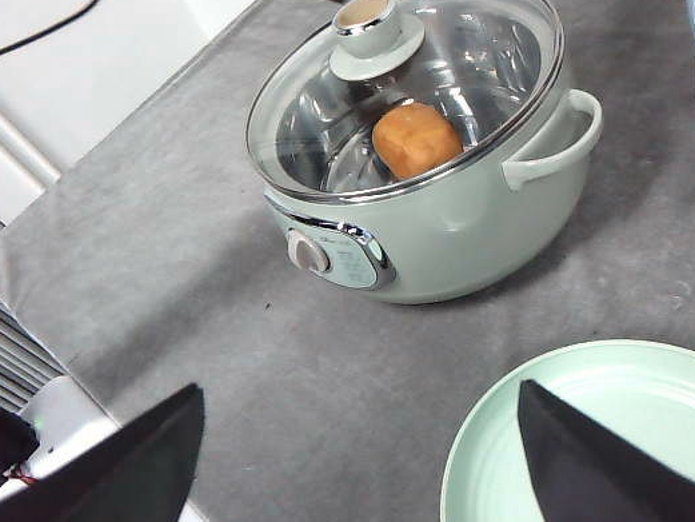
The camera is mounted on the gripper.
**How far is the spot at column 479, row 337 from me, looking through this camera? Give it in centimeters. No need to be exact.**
It's roughly 44 centimeters from the lens.

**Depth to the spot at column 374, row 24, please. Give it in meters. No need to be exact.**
Approximately 0.39 meters.

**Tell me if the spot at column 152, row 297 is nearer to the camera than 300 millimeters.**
no

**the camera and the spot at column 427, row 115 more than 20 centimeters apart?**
yes

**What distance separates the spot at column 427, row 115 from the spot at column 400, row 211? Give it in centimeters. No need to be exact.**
Roughly 13 centimeters.

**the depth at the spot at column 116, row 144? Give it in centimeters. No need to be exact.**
It's about 86 centimeters away.

